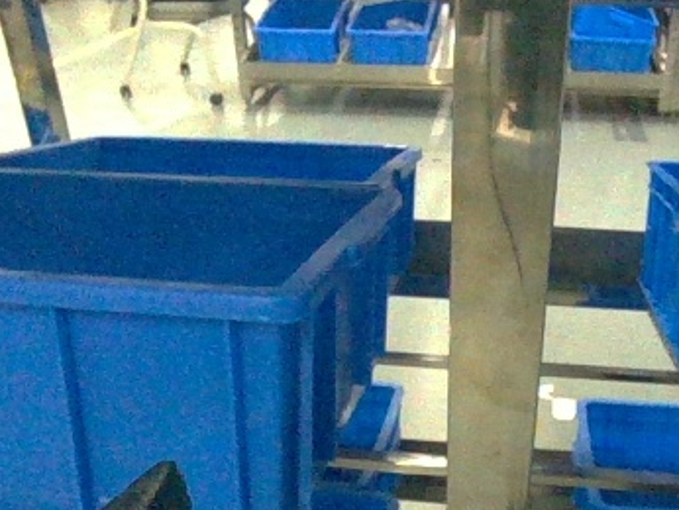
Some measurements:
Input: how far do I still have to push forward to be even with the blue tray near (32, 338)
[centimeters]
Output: Along where the gripper points, the separation between its tips and the blue tray near (32, 338) is 29.7 centimeters.
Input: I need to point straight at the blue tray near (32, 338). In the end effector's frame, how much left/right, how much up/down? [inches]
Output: Aligning the claw with the blue tray near (32, 338) in the gripper's frame takes 9.5 inches left and 6.5 inches down.
